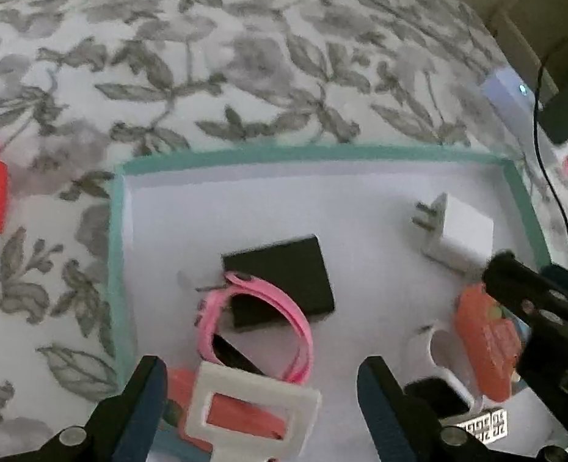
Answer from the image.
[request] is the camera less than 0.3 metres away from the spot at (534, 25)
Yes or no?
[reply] No.
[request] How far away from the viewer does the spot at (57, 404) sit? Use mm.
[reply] Approximately 161 millimetres.
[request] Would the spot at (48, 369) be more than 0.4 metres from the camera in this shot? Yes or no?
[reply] No.
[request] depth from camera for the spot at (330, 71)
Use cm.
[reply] 29.3 centimetres or so.
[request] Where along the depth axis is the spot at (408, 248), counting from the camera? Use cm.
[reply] Looks like 24.0 centimetres.
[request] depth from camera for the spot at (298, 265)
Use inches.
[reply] Depth: 7.4 inches.
